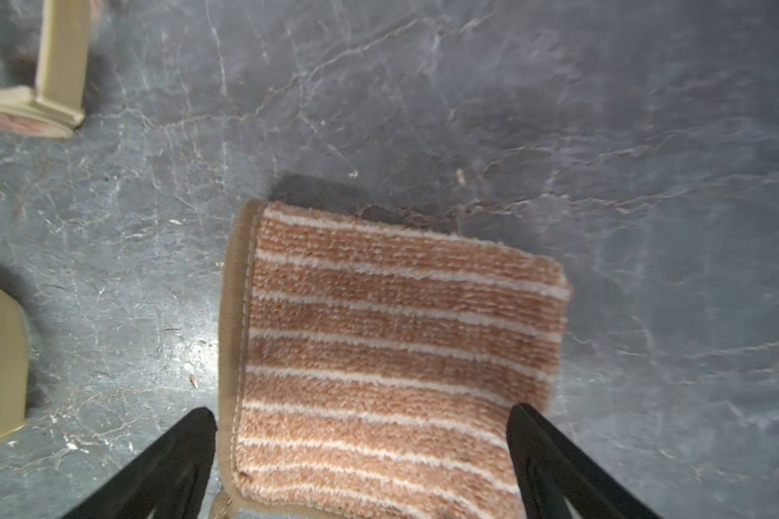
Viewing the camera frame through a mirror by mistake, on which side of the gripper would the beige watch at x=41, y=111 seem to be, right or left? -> right
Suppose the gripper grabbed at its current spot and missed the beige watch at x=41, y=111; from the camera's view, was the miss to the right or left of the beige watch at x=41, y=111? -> right
